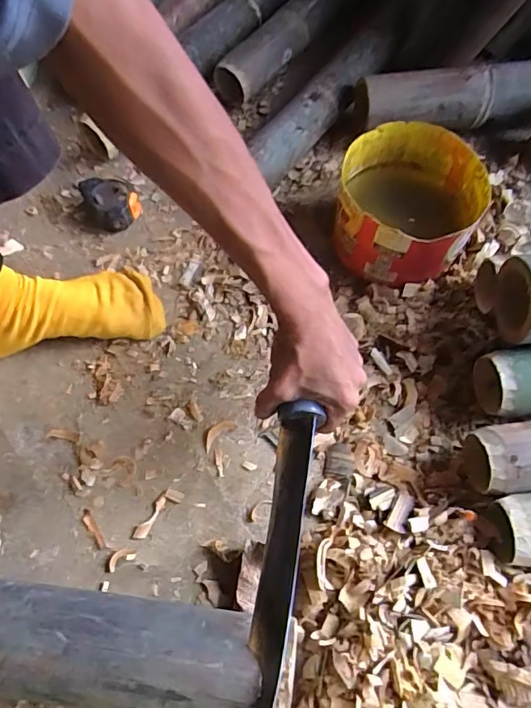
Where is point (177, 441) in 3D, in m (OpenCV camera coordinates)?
(-0.089, 0.089, 0.503)

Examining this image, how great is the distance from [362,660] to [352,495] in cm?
13.9

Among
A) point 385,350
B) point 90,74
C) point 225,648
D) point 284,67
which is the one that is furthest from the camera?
point 284,67

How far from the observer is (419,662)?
38.8 centimetres

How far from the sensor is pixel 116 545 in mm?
459

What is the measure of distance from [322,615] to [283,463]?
148 mm

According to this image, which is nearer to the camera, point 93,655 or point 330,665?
point 93,655

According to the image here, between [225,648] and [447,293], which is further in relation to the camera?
[447,293]

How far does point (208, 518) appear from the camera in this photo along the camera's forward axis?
471 mm

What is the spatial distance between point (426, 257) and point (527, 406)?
0.176 m

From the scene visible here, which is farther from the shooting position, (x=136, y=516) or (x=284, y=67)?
(x=284, y=67)

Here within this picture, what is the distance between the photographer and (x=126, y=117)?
27.0cm

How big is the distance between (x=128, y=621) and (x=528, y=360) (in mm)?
399

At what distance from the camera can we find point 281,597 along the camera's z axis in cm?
34.2

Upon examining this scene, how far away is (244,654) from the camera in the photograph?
0.330 meters

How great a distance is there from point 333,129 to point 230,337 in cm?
32.2

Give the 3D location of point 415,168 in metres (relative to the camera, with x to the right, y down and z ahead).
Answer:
(0.170, -0.210, 0.580)

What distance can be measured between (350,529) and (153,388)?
0.246 m

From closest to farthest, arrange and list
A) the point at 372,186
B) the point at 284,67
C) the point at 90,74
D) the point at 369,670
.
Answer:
the point at 90,74, the point at 369,670, the point at 372,186, the point at 284,67

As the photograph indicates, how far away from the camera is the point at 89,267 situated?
59.8 centimetres

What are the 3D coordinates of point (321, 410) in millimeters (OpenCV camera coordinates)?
(44, 45, 389)

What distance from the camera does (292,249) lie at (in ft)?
1.128

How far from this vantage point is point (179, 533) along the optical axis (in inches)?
18.27
